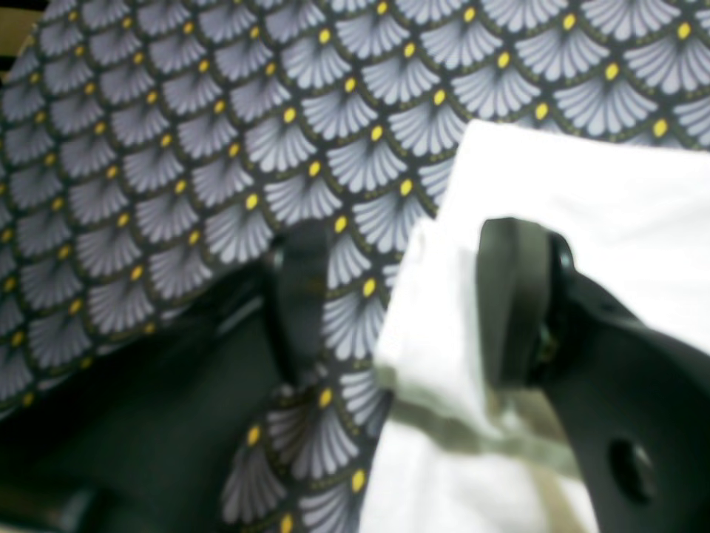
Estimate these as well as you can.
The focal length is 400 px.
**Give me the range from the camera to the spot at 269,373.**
about 9.1 centimetres

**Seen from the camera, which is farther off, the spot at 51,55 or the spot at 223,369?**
the spot at 51,55

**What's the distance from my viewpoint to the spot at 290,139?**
about 17.5 centimetres

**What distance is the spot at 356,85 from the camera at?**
about 17.2 centimetres

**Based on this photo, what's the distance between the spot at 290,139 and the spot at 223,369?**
about 12.3 centimetres

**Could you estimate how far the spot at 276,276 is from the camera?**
about 8.7 centimetres

